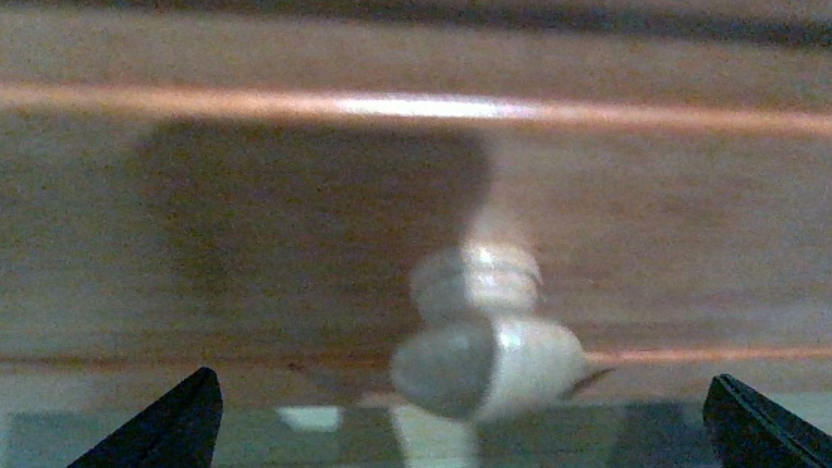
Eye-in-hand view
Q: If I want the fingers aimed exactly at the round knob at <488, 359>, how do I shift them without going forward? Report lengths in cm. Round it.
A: Approximately 0 centimeters right and 2 centimeters up.
